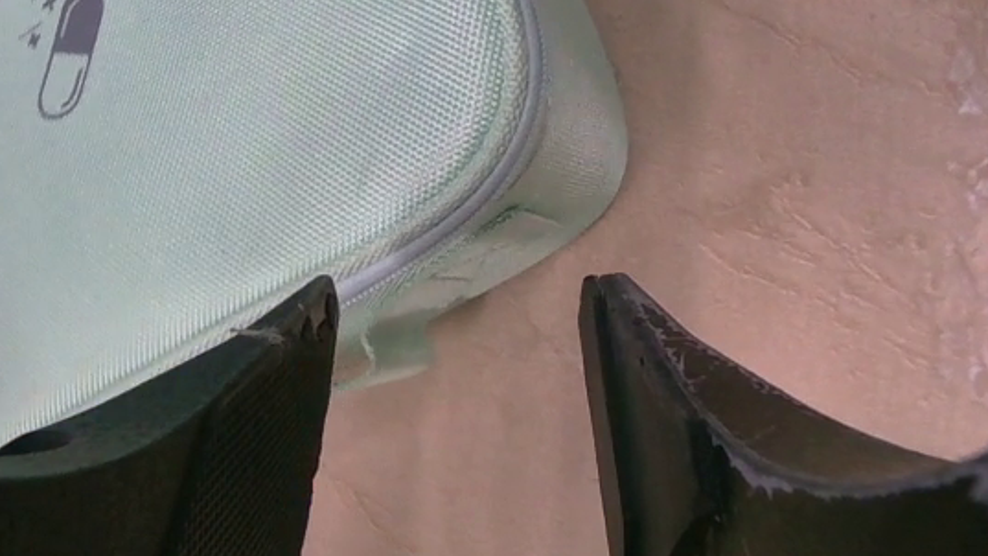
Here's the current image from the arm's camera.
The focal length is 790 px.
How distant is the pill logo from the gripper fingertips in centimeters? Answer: Roughly 15.6 cm.
